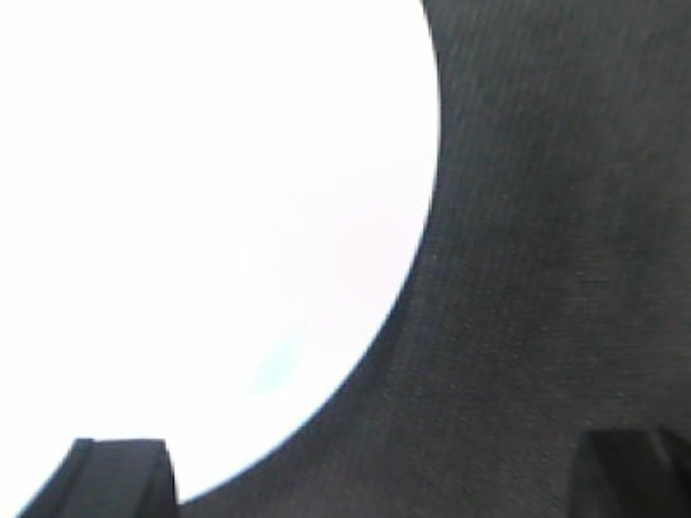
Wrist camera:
1. Distance of the surface at <368, 178> from camera < 32 centimeters?
Yes.
2. How far from the camera would you say the surface at <118, 384> is? Report lengths in centimeters. Leave out the unit.
22.4
3. Camera-to-surface at <574, 498> range? Report lengths in centimeters. Leave out the unit.
11.0
4. Estimate depth: the surface at <584, 322>. Report lengths in centimeters. Leave out the unit.
21.4
5. What's the depth to the surface at <311, 484>? Report lengths in centimeters. Leave out the unit.
21.7
6. Please tell me the depth of the surface at <429, 208> as seen from the camera. Report lengths in centimeters. Leave out the unit.
22.8
7. Depth of the surface at <627, 285> from the viewer? Report lengths in centimeters. Leave out the unit.
21.3
